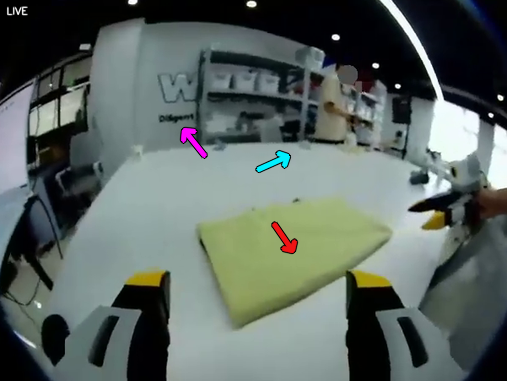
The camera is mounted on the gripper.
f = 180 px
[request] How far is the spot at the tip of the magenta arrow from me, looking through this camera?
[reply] Looks like 2.47 m.
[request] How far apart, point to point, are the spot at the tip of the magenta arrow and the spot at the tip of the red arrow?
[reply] Approximately 2.64 m.
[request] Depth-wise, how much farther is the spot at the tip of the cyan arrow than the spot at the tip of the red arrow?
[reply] Around 0.62 m, I think.
